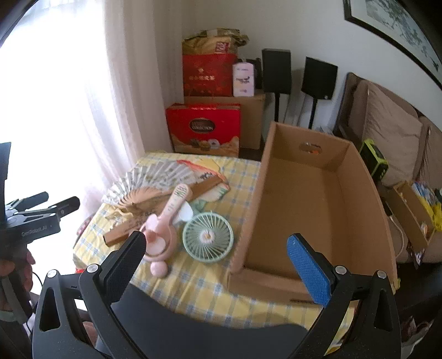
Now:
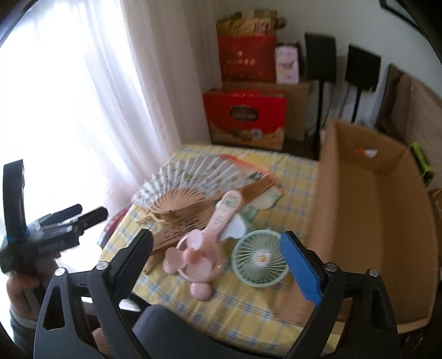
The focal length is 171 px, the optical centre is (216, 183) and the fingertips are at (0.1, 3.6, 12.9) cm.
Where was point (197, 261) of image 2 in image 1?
[154, 241]
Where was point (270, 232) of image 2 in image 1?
[213, 215]
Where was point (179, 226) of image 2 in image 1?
[140, 216]
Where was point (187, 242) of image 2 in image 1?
[146, 226]
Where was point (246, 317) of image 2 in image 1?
[199, 291]
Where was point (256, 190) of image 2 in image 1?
[205, 186]
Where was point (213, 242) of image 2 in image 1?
[167, 225]
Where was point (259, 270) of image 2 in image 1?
[205, 246]
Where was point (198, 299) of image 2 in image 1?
[157, 276]
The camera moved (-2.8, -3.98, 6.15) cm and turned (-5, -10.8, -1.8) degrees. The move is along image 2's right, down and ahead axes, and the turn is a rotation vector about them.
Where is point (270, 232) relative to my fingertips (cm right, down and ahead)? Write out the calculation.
Match in image 1: (213, 215)
Lens distortion: too large to triangulate
Depth by eye ≈ 22.1 cm
Right of the camera ≈ 7.4 cm
Down from the camera ≈ 6.8 cm
From the fingertips = (right, down, depth) - fingertips = (7.4, 6.8, 22.1) - (0.1, 3.6, 12.9) = (7.3, 3.2, 9.2) cm
If I closed now, would that point be between the fingertips? no
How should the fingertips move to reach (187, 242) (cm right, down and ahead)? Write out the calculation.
Match in image 1: (146, 226)
Lens distortion: small
With the camera's turn undone = (146, 226) rotated by (5, 10.8, 1.8) degrees = (181, 207)
Shift in y = 207 - 242 = -35 px
Pixels from centre = 207 - 183 = 24 px
Depth = (focal length × move down - pixels from centre × move ahead) / shift = (171 × (-3.98) - 24 × 6.15) / (-35) = (-680.58 - 147.6) / (-35) = -828.18 / (-35) = 23.7 cm
Right of the camera ≈ -4.2 cm
Down from the camera ≈ 8.7 cm
From the fingertips = (right, down, depth) - fingertips = (-4.2, 8.7, 23.7) - (0.1, 3.6, 12.9) = (-4.3, 5.1, 10.8) cm
If I closed now, would that point be between the fingertips? no
